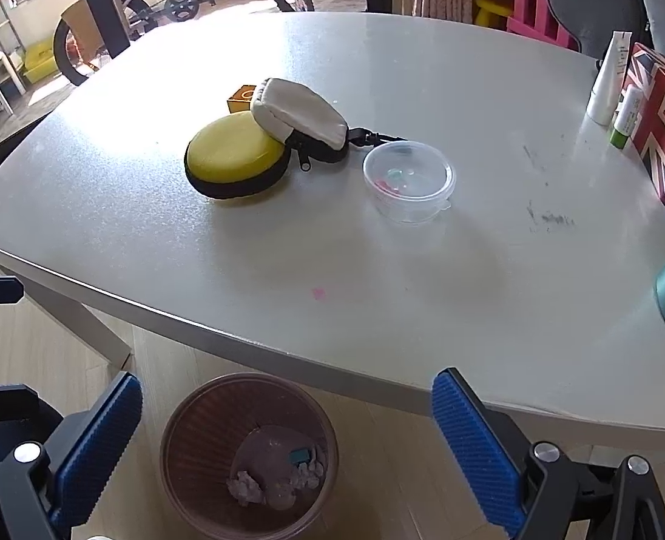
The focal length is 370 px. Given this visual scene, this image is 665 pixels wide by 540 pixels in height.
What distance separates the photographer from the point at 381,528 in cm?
49.0

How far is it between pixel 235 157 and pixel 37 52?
308.7cm

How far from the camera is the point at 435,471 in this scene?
539mm

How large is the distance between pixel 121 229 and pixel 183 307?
99 millimetres

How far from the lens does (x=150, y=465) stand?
21.83 inches

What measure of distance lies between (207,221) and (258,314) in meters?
0.087

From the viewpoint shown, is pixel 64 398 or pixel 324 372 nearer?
pixel 324 372

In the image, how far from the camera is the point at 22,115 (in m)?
1.517

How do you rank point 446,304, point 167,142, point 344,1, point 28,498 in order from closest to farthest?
point 28,498 → point 446,304 → point 167,142 → point 344,1

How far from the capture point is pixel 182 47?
477 mm

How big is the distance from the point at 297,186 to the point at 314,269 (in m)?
0.074

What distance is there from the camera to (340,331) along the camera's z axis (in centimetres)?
19.9

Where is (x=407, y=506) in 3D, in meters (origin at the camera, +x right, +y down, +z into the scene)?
(0.133, 0.379, 0.508)

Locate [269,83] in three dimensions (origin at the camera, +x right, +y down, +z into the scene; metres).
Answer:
(-0.044, -0.141, 0.253)

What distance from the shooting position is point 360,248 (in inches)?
9.02

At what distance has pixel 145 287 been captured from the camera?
0.729 ft

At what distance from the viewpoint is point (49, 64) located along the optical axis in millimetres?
1814

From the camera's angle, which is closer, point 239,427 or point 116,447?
point 116,447

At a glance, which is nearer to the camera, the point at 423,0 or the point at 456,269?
the point at 456,269

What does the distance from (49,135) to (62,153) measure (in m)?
0.086

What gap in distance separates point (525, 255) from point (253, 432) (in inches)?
20.36

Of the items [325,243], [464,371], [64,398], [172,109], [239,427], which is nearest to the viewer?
[464,371]

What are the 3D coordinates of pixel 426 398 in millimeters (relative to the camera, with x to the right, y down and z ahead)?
(50, 66, 182)
